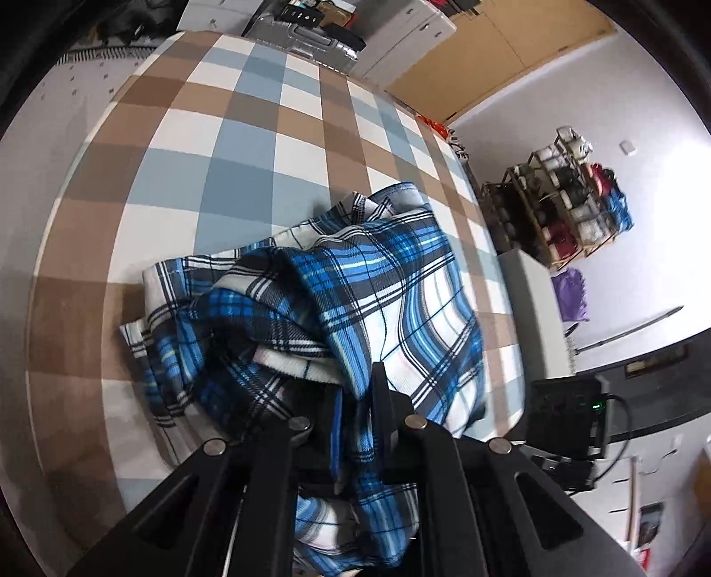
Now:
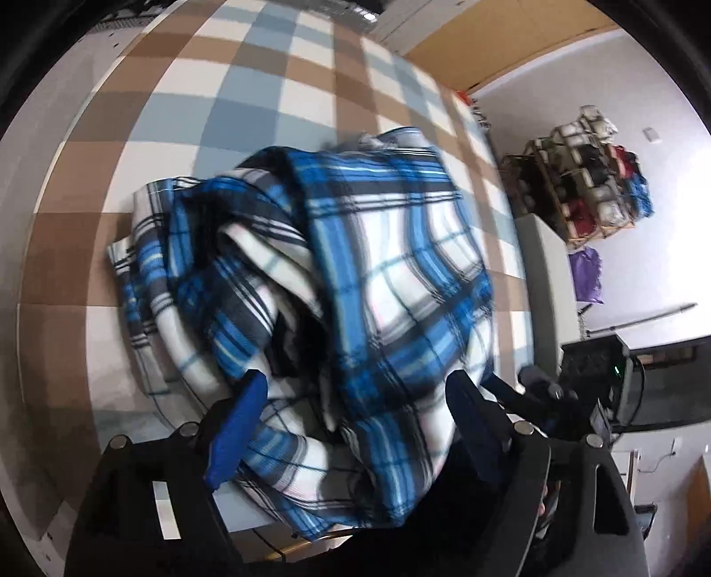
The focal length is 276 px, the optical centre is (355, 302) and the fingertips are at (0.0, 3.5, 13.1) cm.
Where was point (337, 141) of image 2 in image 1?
[330, 202]
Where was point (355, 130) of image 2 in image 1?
[347, 189]
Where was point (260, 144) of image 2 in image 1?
[258, 209]
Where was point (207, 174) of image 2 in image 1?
[210, 245]
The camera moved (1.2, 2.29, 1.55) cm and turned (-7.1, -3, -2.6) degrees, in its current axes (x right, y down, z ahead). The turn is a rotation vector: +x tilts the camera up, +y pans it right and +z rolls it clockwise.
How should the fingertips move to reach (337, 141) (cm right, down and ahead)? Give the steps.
Same point in image 1: (330, 202)
Lens distortion: too large to triangulate
Depth by eye: about 24.1 cm
Right of the camera: about -1.8 cm
Down from the camera: about -16.2 cm
From the fingertips = (right, down, depth) - fingertips = (-1.8, -16.2, 24.1) - (0.0, 3.5, 13.1) = (-1.8, -19.7, 11.0) cm
Between the fingers? no
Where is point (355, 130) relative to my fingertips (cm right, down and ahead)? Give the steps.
Same point in image 1: (347, 189)
Lens distortion: too large to triangulate
Depth by eye: about 26.2 cm
Right of the camera: about 0.0 cm
Down from the camera: about -19.2 cm
From the fingertips = (right, down, depth) - fingertips = (0.0, -19.2, 26.2) - (0.0, 3.5, 13.1) = (0.0, -22.7, 13.1) cm
Between the fingers? no
